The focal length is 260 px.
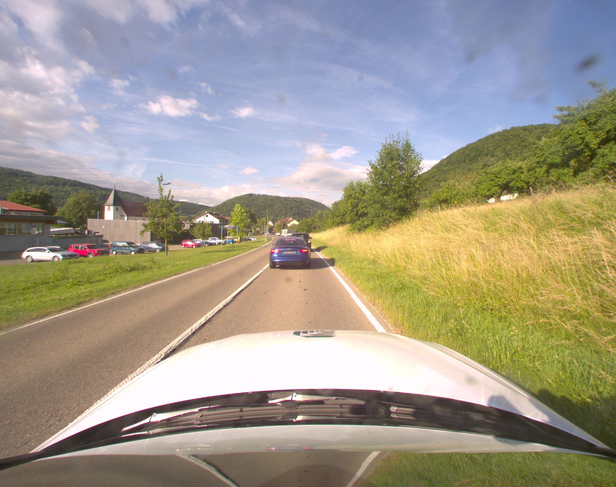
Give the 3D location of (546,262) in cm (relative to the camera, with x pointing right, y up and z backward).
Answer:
(398, -32, -426)

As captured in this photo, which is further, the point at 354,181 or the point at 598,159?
the point at 354,181

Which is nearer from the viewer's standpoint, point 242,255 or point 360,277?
point 360,277

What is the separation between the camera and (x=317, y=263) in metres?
13.2

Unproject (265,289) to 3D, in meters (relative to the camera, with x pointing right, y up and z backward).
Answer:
(-1.15, -1.24, -7.05)

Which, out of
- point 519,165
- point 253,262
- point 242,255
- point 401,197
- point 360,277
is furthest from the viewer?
point 519,165

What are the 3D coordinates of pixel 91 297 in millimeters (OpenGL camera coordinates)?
(-5251, -1281, -6376)

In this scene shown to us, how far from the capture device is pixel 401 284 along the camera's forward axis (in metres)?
6.30

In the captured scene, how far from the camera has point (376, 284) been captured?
22.2 ft

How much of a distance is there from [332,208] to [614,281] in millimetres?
57613

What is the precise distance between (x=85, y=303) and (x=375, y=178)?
62.2ft

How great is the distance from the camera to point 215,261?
1478 centimetres

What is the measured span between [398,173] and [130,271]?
58.0 ft

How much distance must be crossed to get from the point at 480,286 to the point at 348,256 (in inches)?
357

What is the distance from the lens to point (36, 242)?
118 ft

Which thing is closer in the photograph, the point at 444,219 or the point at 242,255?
the point at 444,219

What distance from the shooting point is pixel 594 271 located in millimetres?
3619

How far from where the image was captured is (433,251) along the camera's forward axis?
9124 millimetres

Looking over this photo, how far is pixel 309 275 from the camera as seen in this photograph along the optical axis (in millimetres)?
9349

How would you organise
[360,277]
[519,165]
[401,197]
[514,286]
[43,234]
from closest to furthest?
[514,286], [360,277], [401,197], [519,165], [43,234]

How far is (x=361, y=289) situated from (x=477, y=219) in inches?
281

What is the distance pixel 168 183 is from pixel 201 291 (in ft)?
63.2

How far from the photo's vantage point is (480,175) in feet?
98.2
